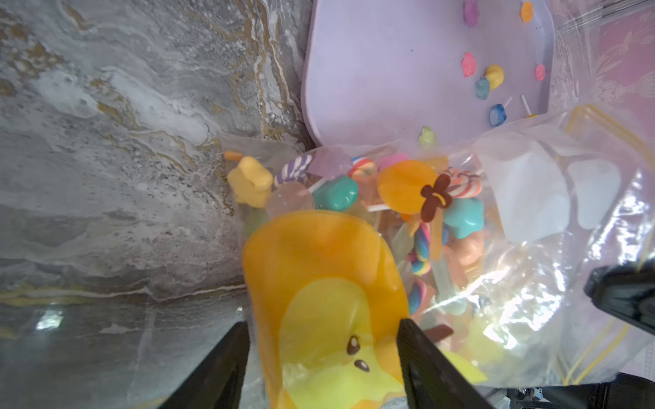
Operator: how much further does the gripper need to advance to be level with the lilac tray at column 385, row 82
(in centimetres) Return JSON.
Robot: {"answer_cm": 12.6}
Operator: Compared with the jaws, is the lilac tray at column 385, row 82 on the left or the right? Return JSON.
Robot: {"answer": "right"}
